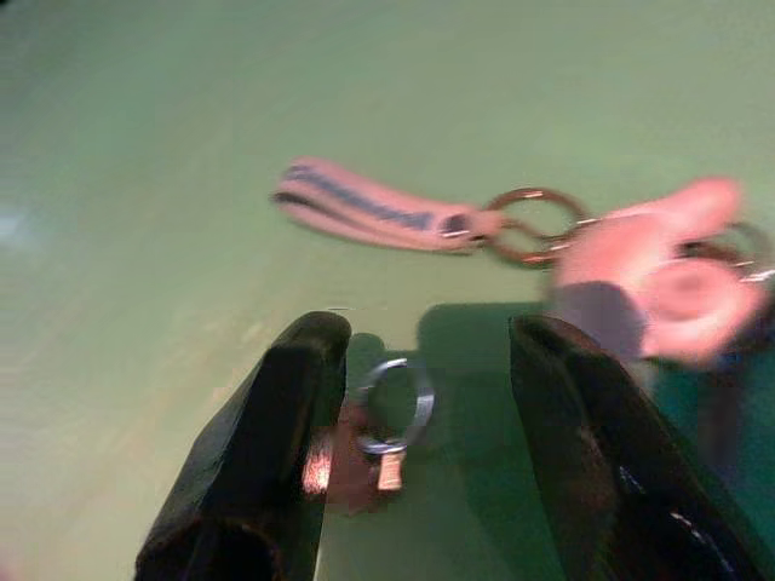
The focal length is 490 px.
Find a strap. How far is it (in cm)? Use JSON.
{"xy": [323, 196], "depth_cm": 16.3}
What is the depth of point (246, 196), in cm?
18.5
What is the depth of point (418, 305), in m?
0.142
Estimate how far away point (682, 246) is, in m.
0.116
